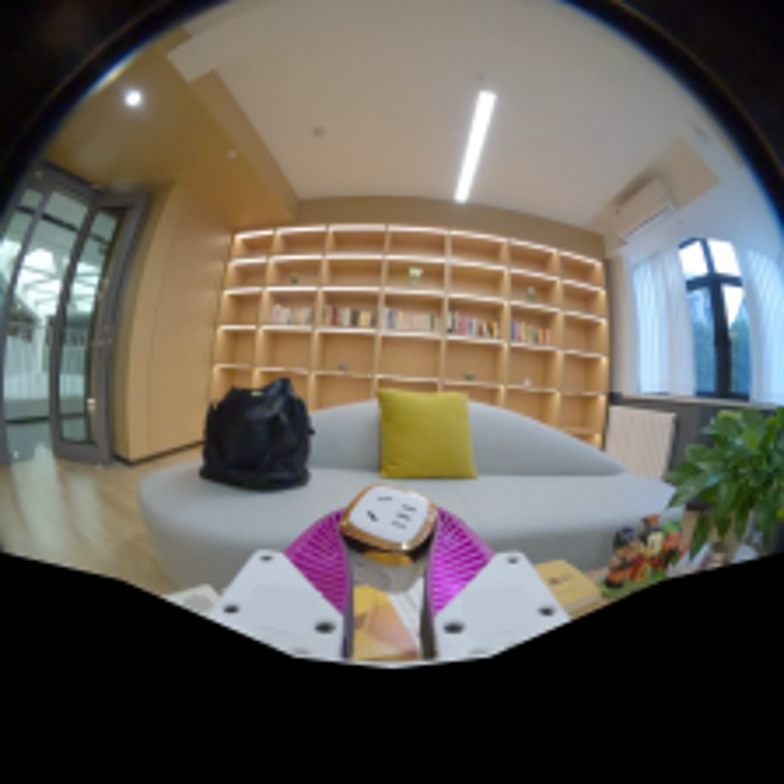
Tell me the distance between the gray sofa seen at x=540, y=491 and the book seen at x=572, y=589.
75.3 centimetres

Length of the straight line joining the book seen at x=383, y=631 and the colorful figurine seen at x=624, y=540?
38.6 centimetres

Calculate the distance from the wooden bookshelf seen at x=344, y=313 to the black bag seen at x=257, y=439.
207.4 centimetres

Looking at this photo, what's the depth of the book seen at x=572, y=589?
33.6 centimetres

